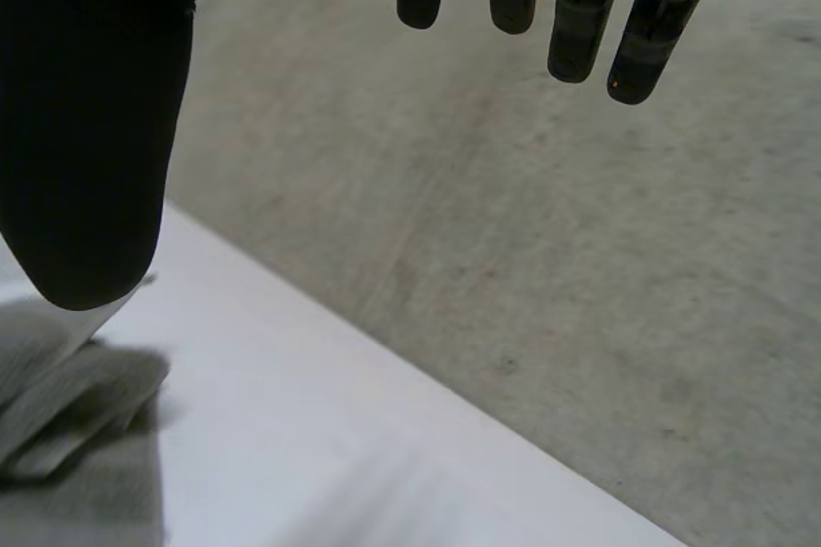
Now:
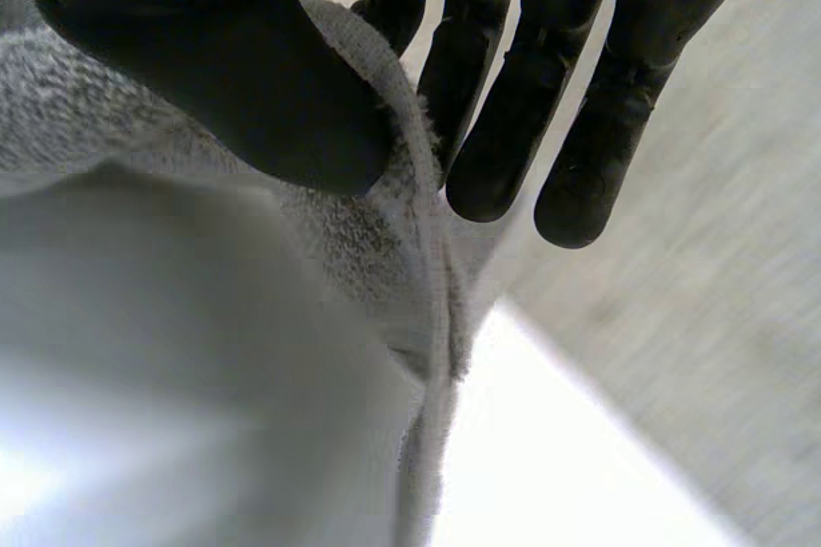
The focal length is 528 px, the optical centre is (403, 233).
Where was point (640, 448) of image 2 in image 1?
[559, 462]
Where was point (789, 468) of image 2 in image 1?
[660, 448]
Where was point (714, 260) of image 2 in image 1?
[576, 308]
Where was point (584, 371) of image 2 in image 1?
[505, 412]
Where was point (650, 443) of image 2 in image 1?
[566, 455]
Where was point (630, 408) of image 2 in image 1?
[546, 432]
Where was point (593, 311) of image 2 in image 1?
[501, 364]
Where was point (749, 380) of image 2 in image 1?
[620, 391]
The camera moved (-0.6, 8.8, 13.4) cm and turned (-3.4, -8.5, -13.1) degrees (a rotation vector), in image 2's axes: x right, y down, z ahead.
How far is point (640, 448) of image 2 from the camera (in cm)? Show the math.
In image 1: (559, 462)
Lens distortion: small
Without the rotation = (559, 462) rotated by (3.4, 8.5, 13.1) degrees = (587, 475)
Parallax in x = 587 - 640 = -53 px
Pixels from centre = 587 - 403 = 184 px
Depth = (focal length × move right - pixels from centre × move ahead) / parallax = (528 × (-0.6) - 184 × 13.4) / (-53) = (-316.8 - 2465.6) / (-53) = -2782.4 / (-53) = 52.5 cm
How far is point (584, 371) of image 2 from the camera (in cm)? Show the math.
In image 1: (505, 412)
Lens distortion: small
Without the rotation = (505, 412) rotated by (3.4, 8.5, 13.1) degrees = (544, 411)
Parallax in x = 544 - 584 = -40 px
Pixels from centre = 544 - 403 = 141 px
Depth = (focal length × move right - pixels from centre × move ahead) / parallax = (528 × (-0.6) - 141 × 13.4) / (-40) = (-316.8 - 1889.4) / (-40) = -2206.2 / (-40) = 55.2 cm
